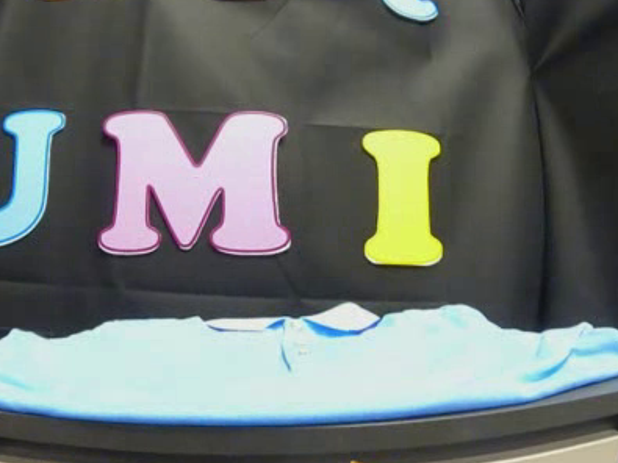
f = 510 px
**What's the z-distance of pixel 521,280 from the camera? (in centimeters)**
101 centimeters.

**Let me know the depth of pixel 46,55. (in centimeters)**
91 centimeters.

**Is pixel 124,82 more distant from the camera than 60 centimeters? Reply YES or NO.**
YES.

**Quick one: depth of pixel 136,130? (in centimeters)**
93 centimeters.

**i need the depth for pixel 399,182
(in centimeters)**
101 centimeters.

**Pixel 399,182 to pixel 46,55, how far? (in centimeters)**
78 centimeters.

